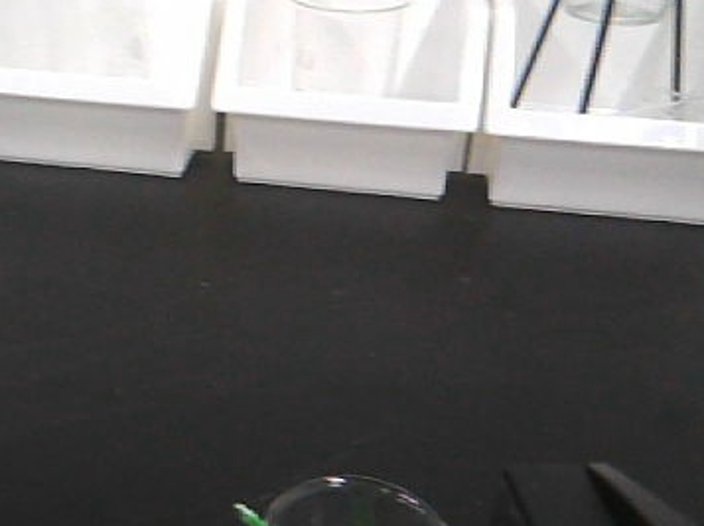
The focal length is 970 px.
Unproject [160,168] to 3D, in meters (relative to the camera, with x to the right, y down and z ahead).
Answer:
(-0.120, -0.060, 0.606)

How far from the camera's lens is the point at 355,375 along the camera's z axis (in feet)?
1.408

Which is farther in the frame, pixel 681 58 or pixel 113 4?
pixel 113 4

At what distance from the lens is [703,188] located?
583 millimetres

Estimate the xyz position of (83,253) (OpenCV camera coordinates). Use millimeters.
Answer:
(-143, -5, 509)

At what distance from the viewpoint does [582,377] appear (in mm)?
443

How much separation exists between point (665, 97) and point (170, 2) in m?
0.361

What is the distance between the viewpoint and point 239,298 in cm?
47.9

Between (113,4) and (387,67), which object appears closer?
(387,67)

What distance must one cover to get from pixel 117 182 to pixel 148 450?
267 mm

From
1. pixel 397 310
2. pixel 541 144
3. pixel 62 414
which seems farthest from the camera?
pixel 541 144

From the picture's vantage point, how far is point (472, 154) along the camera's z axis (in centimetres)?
62.4

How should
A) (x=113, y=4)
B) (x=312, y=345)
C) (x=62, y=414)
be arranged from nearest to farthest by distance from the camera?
1. (x=62, y=414)
2. (x=312, y=345)
3. (x=113, y=4)

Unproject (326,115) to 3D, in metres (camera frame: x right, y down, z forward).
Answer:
(-0.015, -0.085, 0.563)

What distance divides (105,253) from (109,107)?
0.368 feet

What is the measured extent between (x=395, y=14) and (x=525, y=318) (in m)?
0.229

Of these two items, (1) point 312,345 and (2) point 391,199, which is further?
(2) point 391,199

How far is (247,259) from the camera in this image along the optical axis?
517 mm

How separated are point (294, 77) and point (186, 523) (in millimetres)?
357

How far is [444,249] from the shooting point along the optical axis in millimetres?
545

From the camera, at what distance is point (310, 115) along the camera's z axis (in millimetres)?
564

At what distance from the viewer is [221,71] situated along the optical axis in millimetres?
568

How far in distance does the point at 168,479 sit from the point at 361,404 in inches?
3.64
